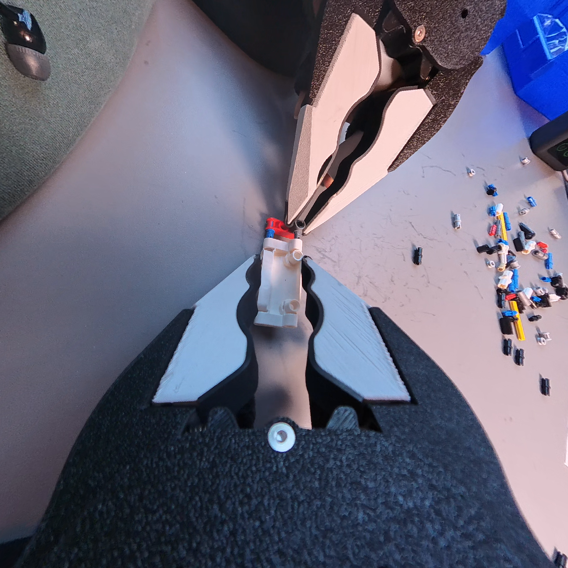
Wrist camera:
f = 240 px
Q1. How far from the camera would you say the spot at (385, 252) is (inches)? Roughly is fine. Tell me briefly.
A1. Estimated at 8 inches.

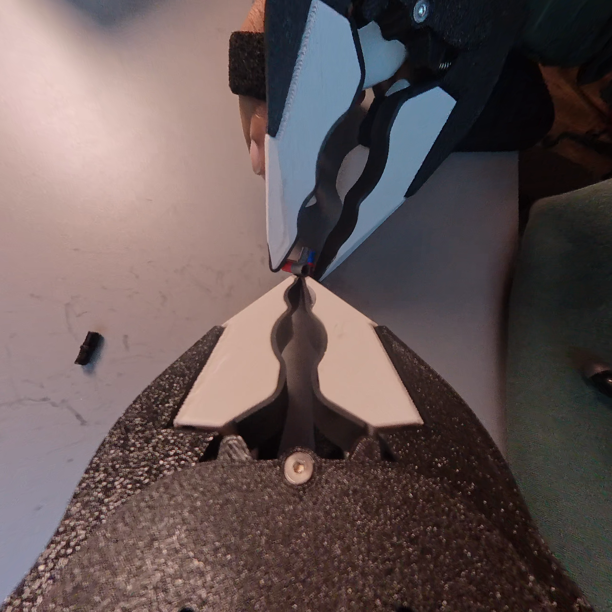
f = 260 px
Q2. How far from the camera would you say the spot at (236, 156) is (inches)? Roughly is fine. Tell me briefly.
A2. Estimated at 7 inches.

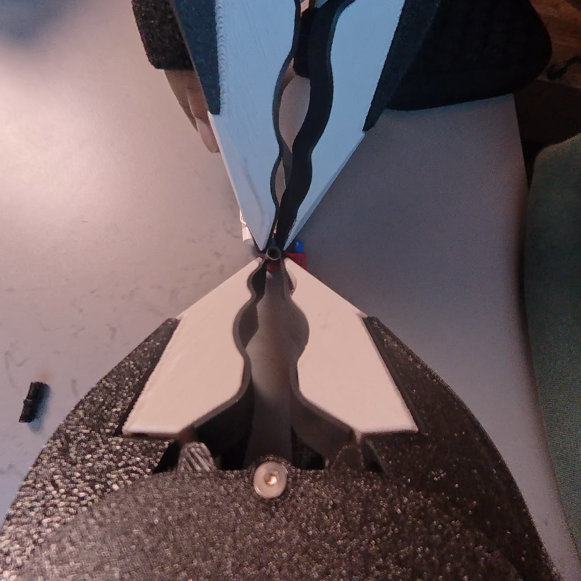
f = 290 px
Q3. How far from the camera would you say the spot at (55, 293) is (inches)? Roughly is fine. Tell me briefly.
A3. Estimated at 5 inches.

